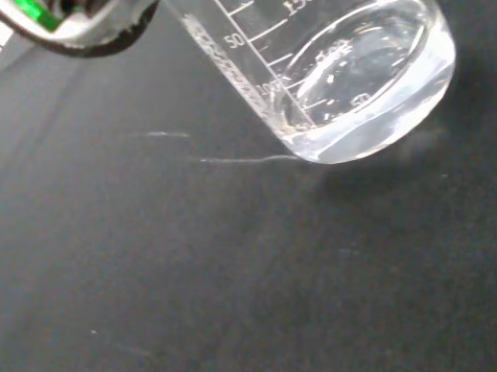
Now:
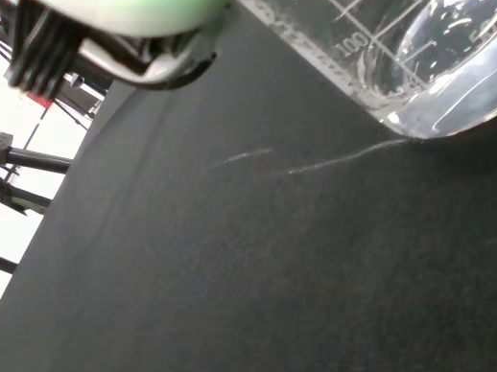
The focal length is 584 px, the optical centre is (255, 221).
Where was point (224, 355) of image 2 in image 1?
[127, 306]
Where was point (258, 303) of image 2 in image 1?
[161, 268]
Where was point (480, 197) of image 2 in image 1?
[340, 216]
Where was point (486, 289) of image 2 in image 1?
[332, 284]
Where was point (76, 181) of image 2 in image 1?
out of view
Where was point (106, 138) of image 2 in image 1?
[17, 75]
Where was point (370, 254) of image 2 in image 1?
[257, 244]
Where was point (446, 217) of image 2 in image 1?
[316, 226]
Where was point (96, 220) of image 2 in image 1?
[1, 160]
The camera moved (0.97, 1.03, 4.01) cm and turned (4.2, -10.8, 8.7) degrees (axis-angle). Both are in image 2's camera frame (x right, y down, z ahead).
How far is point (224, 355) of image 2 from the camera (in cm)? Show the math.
Match in image 1: (127, 306)
Lens distortion: small
With the camera's turn undone = (127, 306) rotated by (-4.2, 10.8, -8.7) degrees = (255, 358)
Shift in x = 255 - 224 = 31 px
Pixels from centre = 255 - 255 = 0 px
Depth = (focal length × move right - pixels from centre × move ahead) / shift = (584 × 0.97 - 0 × 4.01) / 31 = (566.48 - 0) / 31 = 566.48 / 31 = 18.3 cm
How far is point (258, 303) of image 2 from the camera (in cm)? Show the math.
Match in image 1: (161, 268)
Lens distortion: small
With the camera's turn undone = (161, 268) rotated by (-4.2, 10.8, -8.7) degrees = (283, 316)
Shift in x = 283 - 258 = 25 px
Pixels from centre = 283 - 255 = 28 px
Depth = (focal length × move right - pixels from centre × move ahead) / shift = (584 × 0.97 - 28 × 4.01) / 25 = (566.48 - 112.28) / 25 = 454.2 / 25 = 18.2 cm
